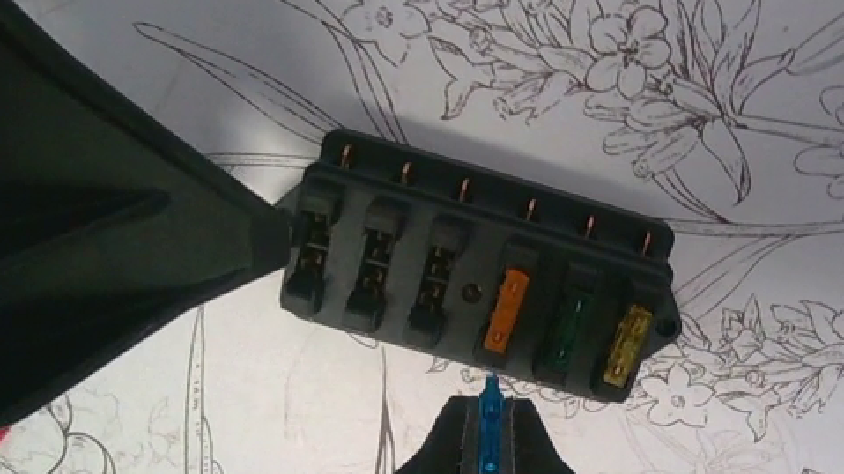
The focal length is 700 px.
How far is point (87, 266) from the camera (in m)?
0.119
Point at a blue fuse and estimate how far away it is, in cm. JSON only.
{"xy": [488, 399], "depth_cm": 14.1}
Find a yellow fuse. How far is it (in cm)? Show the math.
Position in the image: (635, 326)
Opposite edges: (612, 385), (640, 307)
Size in the image = √((640 − 612)² + (385 − 307)²) = 83 px
True size ≈ 2.0 cm
Depth = focal length × true size ÷ size in the image = 700 × 2.0 ÷ 83 = 16.9 cm
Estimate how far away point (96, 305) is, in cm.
12.4
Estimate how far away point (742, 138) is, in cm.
17.9
